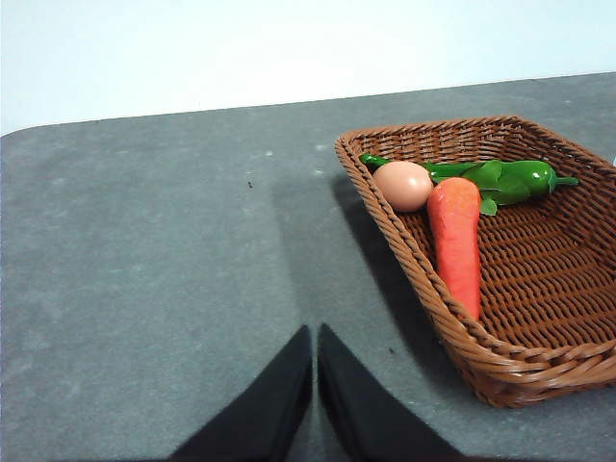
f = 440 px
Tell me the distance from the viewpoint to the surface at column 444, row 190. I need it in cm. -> 34.5 cm.
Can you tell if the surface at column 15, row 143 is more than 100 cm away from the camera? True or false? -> False.
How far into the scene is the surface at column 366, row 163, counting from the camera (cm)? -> 41.9 cm.
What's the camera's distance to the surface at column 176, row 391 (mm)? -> 264 mm.
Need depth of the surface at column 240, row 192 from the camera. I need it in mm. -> 482 mm.
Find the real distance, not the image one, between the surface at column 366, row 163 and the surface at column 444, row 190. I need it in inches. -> 3.8 in.
